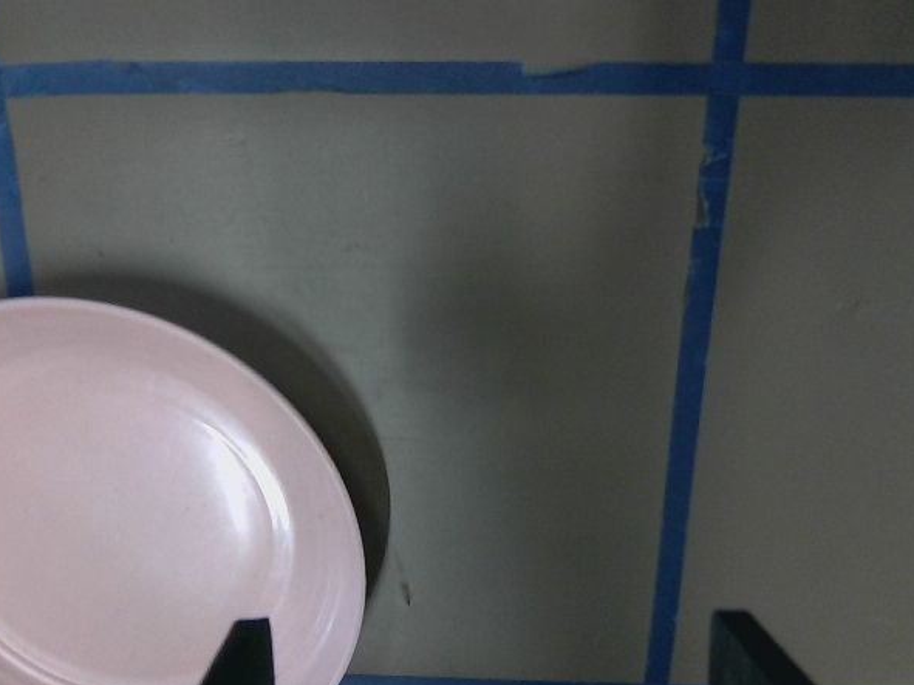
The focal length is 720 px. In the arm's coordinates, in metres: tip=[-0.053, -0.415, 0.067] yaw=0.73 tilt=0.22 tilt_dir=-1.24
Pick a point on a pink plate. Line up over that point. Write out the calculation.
Pink plate: pixel (133, 495)
Going straight down, the gripper lands at: (490, 456)
Error right in the image ~ -0.129 m
Error up in the image ~ -0.017 m
Image right, in the arm's axes = (cos(yaw), sin(yaw)) = (cos(0.73), sin(0.73)) = (0.745, 0.667)
Image up, in the arm's axes = (-sin(yaw), cos(yaw)) = (-0.667, 0.745)
Move = error right * image right + error up * image up = -0.129 * (0.745, 0.667) + (-0.017) * (-0.667, 0.745) = (-0.085, -0.099) m
Target = tip + move = (-0.053, -0.415) + (-0.085, -0.099) = (-0.138, -0.514) m
Length of the move = sqrt((-0.085)**2 + (-0.099)**2) = 0.130 m
Lined up before the move (within 0.02 m)? 0.130 >= 0.02, so no
